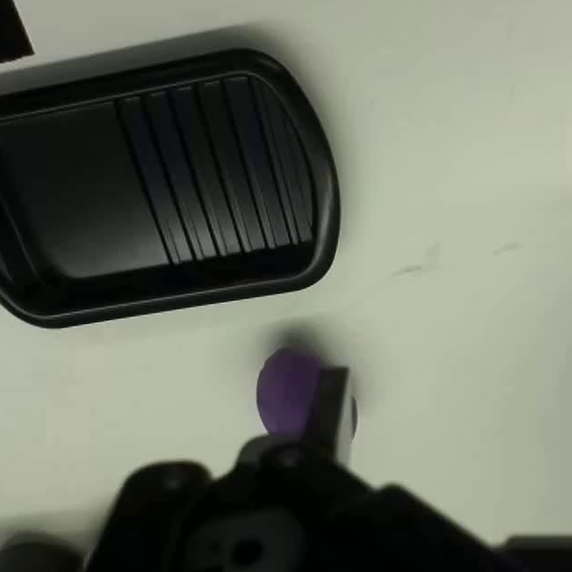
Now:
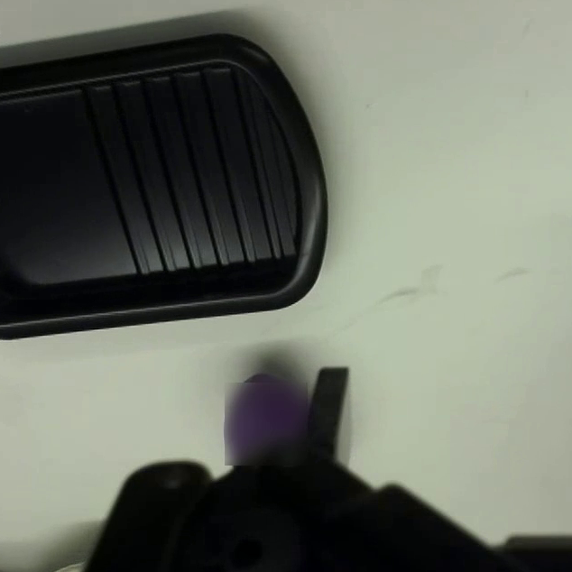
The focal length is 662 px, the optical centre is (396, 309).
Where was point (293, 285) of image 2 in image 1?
[312, 268]
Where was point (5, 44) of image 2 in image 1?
[42, 63]
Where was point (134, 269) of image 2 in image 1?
[167, 259]
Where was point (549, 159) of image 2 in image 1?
[536, 144]
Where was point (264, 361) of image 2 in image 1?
[288, 337]
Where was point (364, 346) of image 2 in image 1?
[376, 320]
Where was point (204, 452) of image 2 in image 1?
[236, 423]
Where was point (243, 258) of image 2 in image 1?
[264, 246]
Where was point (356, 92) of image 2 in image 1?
[361, 93]
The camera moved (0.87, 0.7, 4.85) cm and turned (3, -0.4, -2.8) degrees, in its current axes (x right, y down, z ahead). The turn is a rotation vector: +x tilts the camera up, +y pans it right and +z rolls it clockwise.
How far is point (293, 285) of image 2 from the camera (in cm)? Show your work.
In image 1: (312, 268)
Lens distortion: small
Corrected for the turn = (312, 268) rotated by (-3, 0.4, 2.8) degrees = (318, 299)
Parallax in x = 318 - 293 = 25 px
Pixels from centre = 318 - 396 = -78 px
Depth = (focal length * move right - pixels from centre * move ahead) / parallax = (662 * 0.87 - (-78) * 4.85) / 25 = (575.94 - (-378.3)) / 25 = 954.24 / 25 = 38.2 cm
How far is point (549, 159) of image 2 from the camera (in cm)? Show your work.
In image 1: (536, 144)
Lens distortion: small
Corrected for the turn = (536, 144) rotated by (-3, 0.4, 2.8) degrees = (546, 187)
Parallax in y = 187 - 159 = 28 px
Pixels from centre = 187 - 309 = -122 px
Depth = (focal length * move down - pixels from centre * move ahead) / parallax = (662 * 0.7 - (-122) * 4.85) / 28 = (463.4 - (-591.7)) / 28 = 1055.1 / 28 = 37.7 cm
